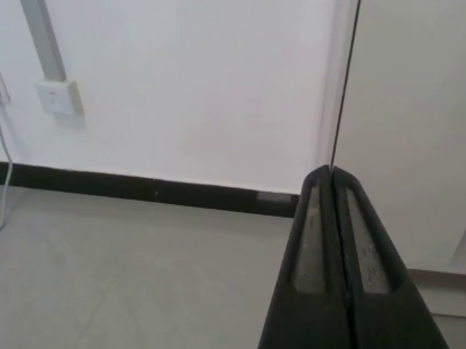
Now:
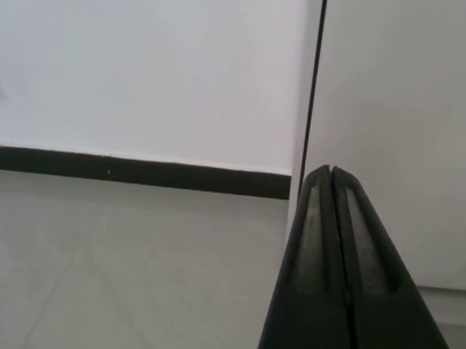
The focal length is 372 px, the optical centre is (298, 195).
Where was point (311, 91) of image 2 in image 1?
[345, 99]
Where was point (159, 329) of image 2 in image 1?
[205, 313]
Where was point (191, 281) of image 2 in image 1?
[230, 277]
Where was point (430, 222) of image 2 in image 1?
[427, 203]
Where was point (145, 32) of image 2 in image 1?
[206, 78]
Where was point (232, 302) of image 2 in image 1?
[266, 294]
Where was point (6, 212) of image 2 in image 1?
[71, 224]
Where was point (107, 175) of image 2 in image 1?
[157, 195]
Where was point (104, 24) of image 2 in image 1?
[176, 72]
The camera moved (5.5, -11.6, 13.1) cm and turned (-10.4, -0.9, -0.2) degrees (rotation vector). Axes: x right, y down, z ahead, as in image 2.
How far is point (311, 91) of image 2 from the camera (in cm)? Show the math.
Same point in image 1: (345, 99)
Lens distortion: small
Without the rotation = (345, 99) rotated by (10.4, 0.9, 0.2) degrees = (355, 22)
Parallax in y = 22 − 91 = -69 px
Pixels from centre = 22 − 195 = -173 px
Depth = (focal length × move down − pixels from centre × move ahead) ÷ parallax = (372 × (-11.6) − (-173) × 13.1) ÷ (-69) = (-4315.2 − (-2266.3)) ÷ (-69) = -2048.9 ÷ (-69) = 29.7 cm
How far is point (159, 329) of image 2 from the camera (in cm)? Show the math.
Same point in image 1: (205, 313)
Lens distortion: small
Without the rotation = (205, 313) rotated by (10.4, 0.9, 0.2) degrees = (214, 241)
Parallax in y = 241 − 329 = -88 px
Pixels from centre = 241 − 195 = 46 px
Depth = (focal length × move down − pixels from centre × move ahead) ÷ parallax = (372 × (-11.6) − 46 × 13.1) ÷ (-88) = (-4315.2 − 602.6) ÷ (-88) = -4917.8 ÷ (-88) = 55.9 cm
